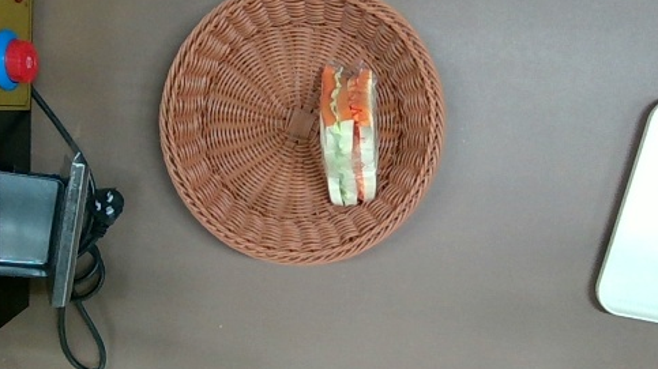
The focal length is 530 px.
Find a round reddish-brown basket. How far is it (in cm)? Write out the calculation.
Position in the image: (263, 125)
Endpoints: (158, 121), (444, 121)
Size in pixels = 444 - 158 = 286 px
Physical size ~ 29.4 cm
Distance = focal length * physical size / size in pixels = 530 * 29.4 / 286 = 54.5 cm
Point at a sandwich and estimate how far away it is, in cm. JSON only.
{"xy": [346, 132], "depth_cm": 48.8}
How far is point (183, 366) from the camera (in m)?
0.64
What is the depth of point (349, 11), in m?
0.54
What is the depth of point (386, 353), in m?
0.64
